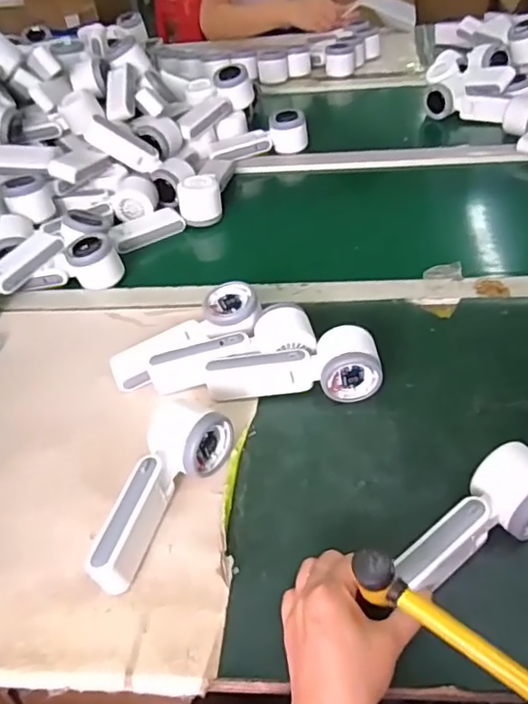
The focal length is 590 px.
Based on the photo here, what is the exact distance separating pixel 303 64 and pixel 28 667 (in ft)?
3.92

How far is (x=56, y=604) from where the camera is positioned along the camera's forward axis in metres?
0.45

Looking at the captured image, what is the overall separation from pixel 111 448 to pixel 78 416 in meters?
0.07

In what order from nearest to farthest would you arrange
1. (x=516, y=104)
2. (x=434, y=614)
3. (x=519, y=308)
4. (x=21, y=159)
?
(x=434, y=614)
(x=519, y=308)
(x=21, y=159)
(x=516, y=104)

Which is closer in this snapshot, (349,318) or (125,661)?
(125,661)

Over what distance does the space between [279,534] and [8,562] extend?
224mm

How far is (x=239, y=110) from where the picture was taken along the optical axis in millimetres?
998

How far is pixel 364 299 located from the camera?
2.200 feet

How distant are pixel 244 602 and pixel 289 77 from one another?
1.07 meters

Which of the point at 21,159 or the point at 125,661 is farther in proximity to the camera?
the point at 21,159

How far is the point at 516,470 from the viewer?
435mm

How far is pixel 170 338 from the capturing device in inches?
24.48

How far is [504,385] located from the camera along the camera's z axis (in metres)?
0.56

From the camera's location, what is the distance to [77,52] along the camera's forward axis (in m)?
1.05

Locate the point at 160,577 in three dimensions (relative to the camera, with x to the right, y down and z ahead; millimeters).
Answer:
(-79, 175, 453)

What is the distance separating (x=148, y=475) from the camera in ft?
1.55

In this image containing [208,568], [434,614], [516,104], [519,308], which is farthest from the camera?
[516,104]

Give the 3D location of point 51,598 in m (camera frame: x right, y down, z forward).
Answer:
(-0.164, 0.192, 0.458)

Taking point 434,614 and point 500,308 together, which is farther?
point 500,308

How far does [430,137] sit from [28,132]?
68.2 cm

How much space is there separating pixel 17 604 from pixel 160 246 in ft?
1.99

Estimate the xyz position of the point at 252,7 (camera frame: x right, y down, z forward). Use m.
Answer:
(-0.026, -0.841, 1.464)

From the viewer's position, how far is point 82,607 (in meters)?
0.45
